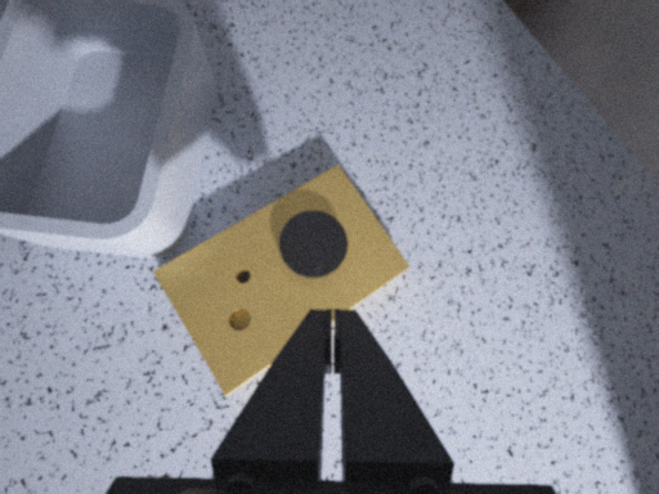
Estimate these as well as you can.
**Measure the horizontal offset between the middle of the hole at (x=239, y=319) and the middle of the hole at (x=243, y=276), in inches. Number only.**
1.0

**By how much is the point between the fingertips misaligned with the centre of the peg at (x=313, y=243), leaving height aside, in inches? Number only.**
1.8

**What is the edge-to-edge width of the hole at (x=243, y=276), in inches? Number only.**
0.3

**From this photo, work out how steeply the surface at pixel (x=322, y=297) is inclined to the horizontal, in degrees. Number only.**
0

